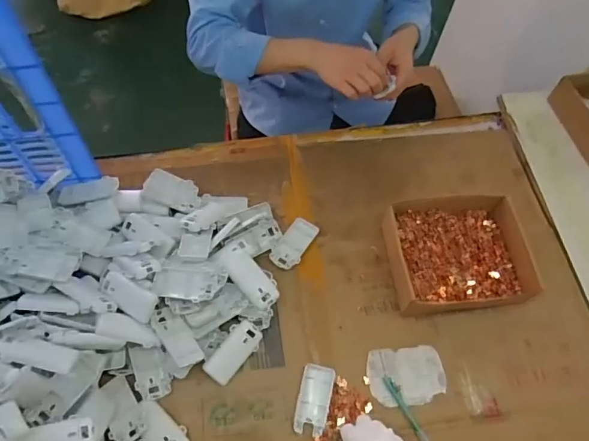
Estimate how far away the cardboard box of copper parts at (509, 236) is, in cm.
77.0
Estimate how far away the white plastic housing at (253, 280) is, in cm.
72.6
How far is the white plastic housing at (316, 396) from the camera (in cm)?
67.5
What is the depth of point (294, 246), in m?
0.787
